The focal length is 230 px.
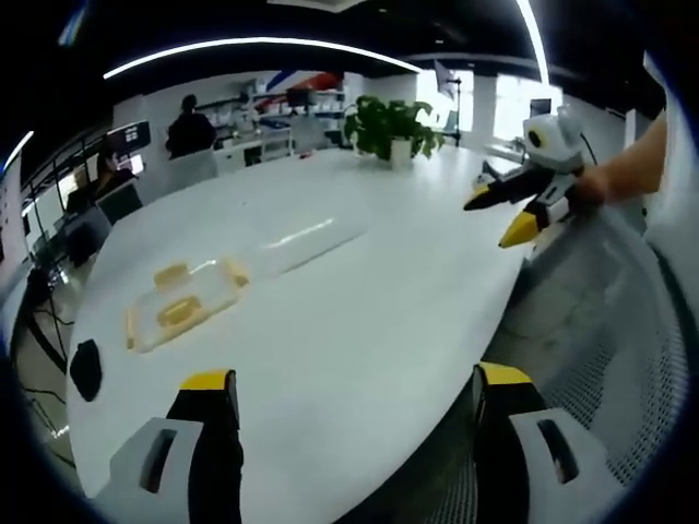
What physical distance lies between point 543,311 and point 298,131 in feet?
8.349

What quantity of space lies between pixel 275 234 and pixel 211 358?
256 mm

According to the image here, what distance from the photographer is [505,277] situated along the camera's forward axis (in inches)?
11.31

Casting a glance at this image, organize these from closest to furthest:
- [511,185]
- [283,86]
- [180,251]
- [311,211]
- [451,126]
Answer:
[511,185], [180,251], [311,211], [451,126], [283,86]

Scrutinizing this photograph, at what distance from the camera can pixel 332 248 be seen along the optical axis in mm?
354

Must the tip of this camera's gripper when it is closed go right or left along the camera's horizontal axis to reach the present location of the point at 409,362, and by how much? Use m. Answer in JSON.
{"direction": "right", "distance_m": 0.051}

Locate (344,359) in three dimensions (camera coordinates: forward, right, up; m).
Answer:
(0.199, -0.010, -0.088)

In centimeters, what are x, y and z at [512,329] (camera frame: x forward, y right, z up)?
(21.9, 18.4, -7.8)

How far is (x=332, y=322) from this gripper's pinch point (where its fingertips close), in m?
0.113

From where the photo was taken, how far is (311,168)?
843 millimetres

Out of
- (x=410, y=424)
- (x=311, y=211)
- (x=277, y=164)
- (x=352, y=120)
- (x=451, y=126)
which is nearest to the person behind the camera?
(x=410, y=424)

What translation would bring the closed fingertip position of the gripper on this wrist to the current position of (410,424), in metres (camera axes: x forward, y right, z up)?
(0.021, 0.045, -0.075)

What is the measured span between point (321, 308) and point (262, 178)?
0.688 metres

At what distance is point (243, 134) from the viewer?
3.123 m

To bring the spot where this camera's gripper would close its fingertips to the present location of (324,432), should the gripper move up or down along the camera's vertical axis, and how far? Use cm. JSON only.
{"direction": "down", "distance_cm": 7.9}

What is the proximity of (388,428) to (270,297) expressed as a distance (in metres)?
0.196

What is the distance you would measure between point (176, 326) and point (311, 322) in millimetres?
165

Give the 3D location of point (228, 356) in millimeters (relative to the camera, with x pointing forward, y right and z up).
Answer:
(194, -127, -94)

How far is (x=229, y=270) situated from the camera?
0.974 feet

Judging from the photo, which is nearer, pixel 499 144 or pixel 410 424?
pixel 410 424

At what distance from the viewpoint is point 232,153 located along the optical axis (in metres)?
2.268

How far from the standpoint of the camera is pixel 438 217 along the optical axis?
0.449 meters

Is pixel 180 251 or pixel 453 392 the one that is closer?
pixel 453 392

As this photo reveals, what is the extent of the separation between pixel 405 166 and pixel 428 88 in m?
5.488

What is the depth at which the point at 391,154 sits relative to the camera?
29.99 inches

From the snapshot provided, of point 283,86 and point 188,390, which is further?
point 283,86

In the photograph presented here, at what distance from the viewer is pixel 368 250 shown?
34.8cm
